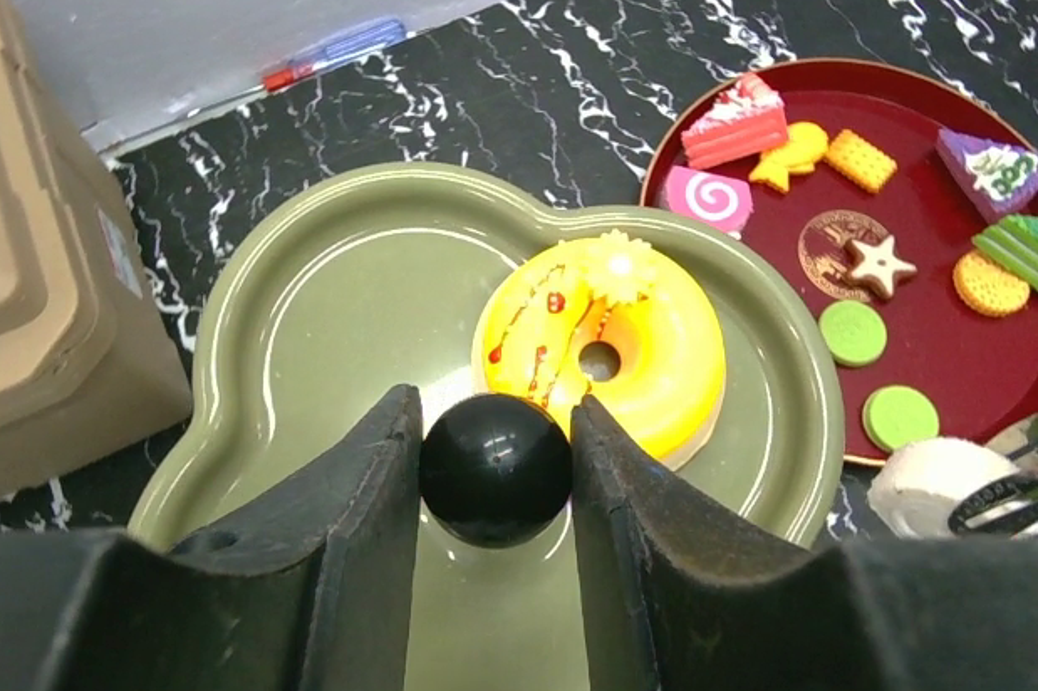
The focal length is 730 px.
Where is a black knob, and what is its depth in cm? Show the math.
Pixel: (493, 465)
Endpoints: (495, 394), (495, 547)
Size in the image = 547 - 394 = 153 px
Actual size: about 2.7 cm
Distance = focal length * actual size / size in the image = 730 * 2.7 / 153 = 12.9 cm
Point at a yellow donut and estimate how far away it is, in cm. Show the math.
Pixel: (597, 289)
Endpoints: (496, 293), (723, 384)
Size in the image = sqrt((723 - 496)^2 + (384 - 293)^2) = 245 px
Actual size: about 6.3 cm
Distance = focal length * actual size / size in the image = 730 * 6.3 / 245 = 18.8 cm
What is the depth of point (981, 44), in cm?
57.2
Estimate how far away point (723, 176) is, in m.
0.486
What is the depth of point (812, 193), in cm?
52.0
